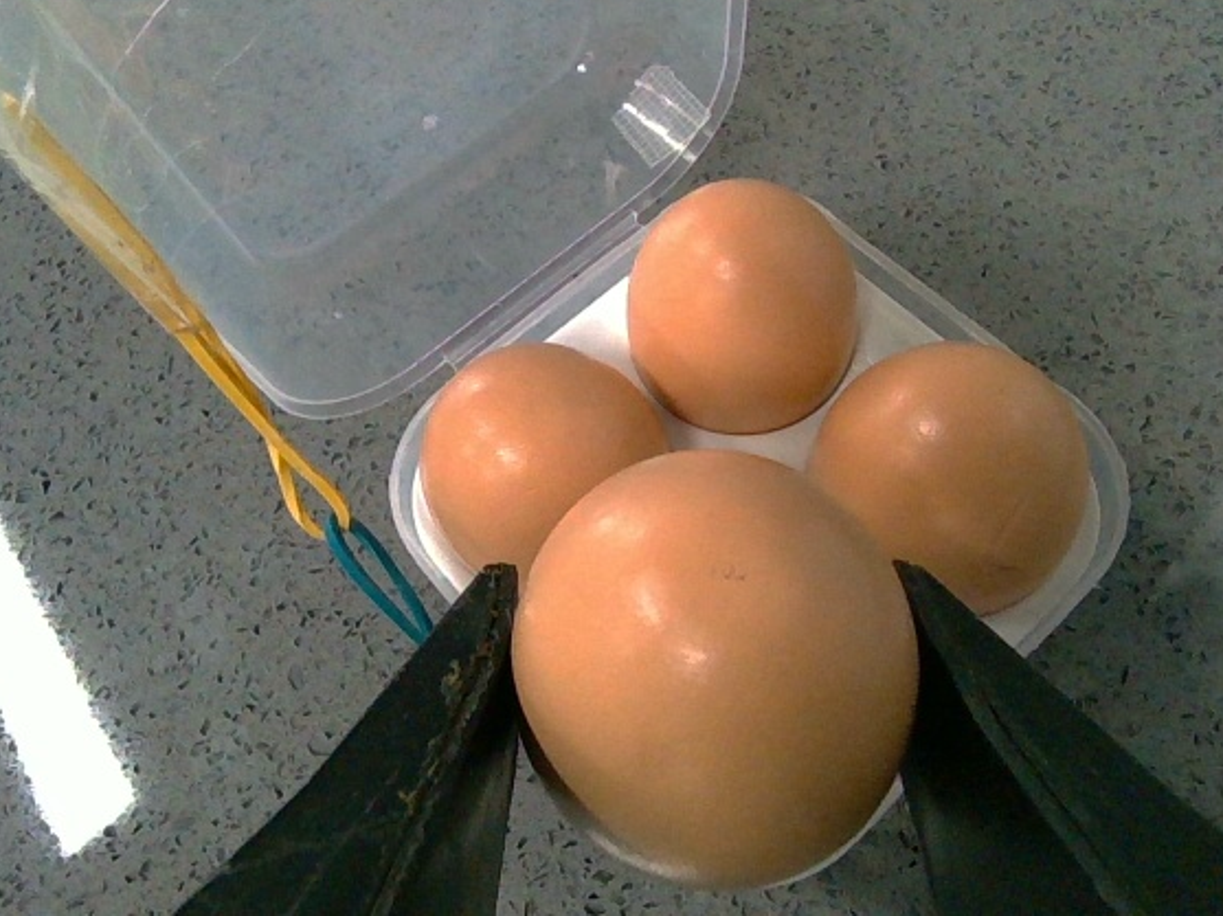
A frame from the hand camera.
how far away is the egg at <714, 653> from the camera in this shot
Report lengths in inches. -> 2.9 in.
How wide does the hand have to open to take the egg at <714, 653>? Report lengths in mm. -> 39 mm.
